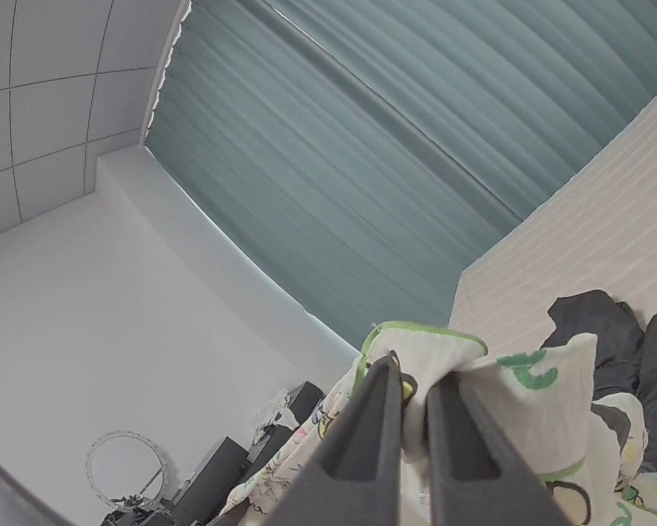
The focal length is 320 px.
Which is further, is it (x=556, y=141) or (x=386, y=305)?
(x=386, y=305)

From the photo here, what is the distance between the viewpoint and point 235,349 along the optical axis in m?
2.56

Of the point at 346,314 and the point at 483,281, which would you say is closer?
the point at 483,281

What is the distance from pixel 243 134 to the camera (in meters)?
2.13

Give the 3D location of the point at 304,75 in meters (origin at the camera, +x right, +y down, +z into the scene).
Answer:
(-0.178, -1.066, 1.695)

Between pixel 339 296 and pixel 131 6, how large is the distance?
2.44 meters

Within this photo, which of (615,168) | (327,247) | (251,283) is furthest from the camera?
(251,283)

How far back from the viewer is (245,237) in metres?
2.61

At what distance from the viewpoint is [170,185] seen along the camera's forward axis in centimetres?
268.6

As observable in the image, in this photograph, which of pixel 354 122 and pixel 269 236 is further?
pixel 269 236

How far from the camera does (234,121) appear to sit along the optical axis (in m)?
2.11

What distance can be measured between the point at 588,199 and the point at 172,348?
104.27 inches

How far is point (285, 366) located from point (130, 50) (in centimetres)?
247.2

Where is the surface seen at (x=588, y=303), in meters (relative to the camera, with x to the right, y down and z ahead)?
(0.505, 0.107, 0.522)

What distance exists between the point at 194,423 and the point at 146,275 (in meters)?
1.15

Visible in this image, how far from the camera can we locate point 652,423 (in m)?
0.29

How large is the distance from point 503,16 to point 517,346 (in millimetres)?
1423

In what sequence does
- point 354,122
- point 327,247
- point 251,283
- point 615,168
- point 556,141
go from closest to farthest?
point 615,168 → point 556,141 → point 354,122 → point 327,247 → point 251,283

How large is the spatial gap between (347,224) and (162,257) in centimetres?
150.2

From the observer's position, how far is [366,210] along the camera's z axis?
1.98 metres

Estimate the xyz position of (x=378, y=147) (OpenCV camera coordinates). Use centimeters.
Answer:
(26.8, -64.1, 171.9)

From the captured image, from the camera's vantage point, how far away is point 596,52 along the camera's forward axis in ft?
3.05

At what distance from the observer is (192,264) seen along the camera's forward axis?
2.44 meters
